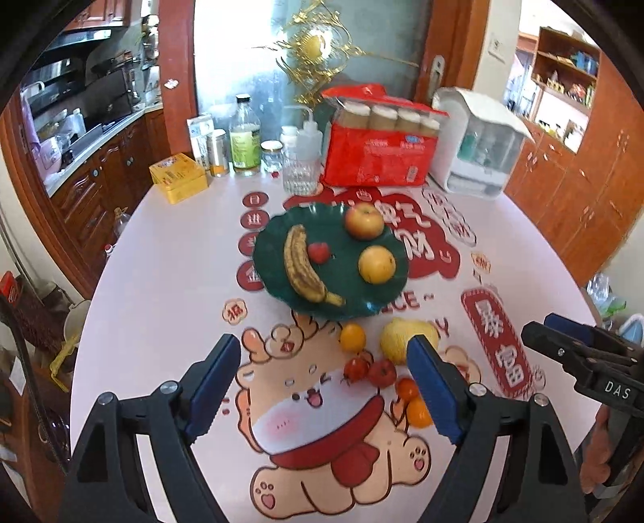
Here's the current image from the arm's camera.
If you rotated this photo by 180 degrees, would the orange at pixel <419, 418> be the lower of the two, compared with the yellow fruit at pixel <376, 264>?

no

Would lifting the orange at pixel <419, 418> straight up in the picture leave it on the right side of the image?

yes

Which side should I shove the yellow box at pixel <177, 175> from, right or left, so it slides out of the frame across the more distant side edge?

left

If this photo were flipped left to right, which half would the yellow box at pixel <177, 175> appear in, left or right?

right

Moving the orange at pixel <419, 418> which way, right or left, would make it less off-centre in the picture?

left

